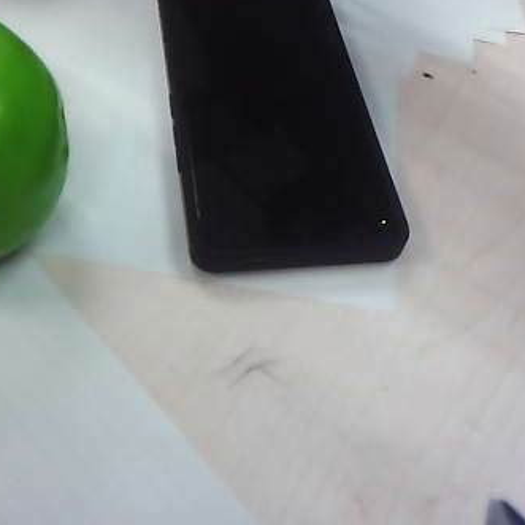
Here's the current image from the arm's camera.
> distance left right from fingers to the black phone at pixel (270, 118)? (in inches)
right 0.2 inches
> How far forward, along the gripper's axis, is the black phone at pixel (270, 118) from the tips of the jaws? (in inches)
roughly 8.1 inches
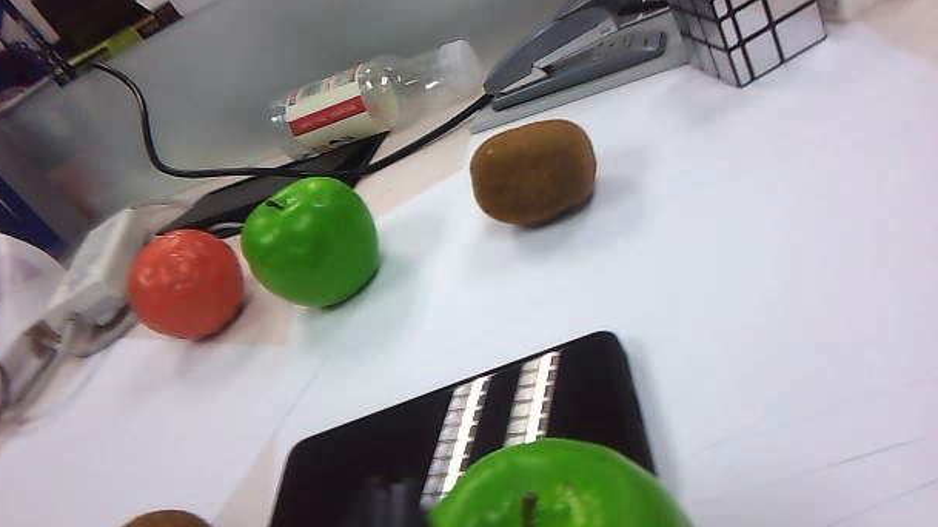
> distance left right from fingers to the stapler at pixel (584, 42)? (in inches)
right 3.6 inches
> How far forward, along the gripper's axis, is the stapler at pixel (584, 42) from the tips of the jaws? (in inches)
roughly 16.8 inches
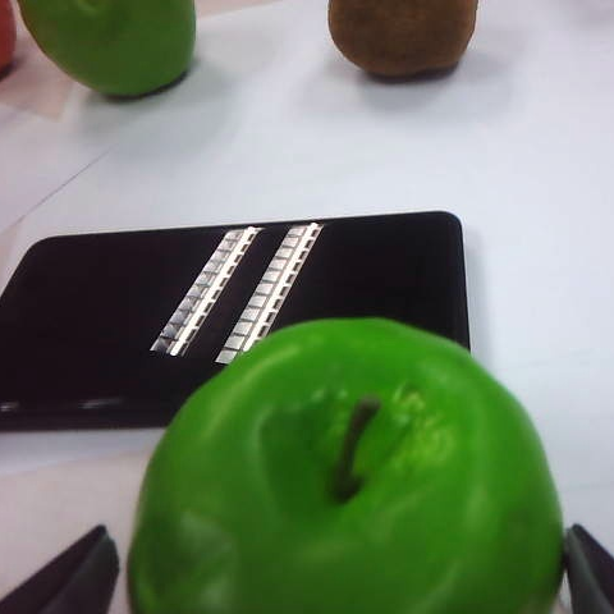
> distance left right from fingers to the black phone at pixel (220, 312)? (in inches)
left 2.0 inches
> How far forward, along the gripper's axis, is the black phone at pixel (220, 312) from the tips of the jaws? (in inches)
roughly 4.0 inches
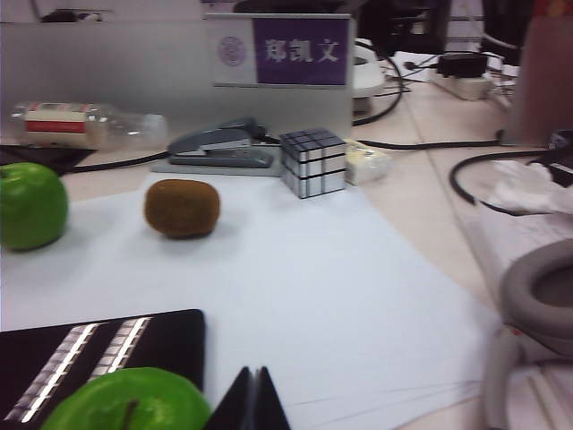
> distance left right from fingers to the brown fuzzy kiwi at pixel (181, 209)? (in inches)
left 3.8 inches
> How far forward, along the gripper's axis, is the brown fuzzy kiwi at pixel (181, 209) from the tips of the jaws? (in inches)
roughly 9.9 inches
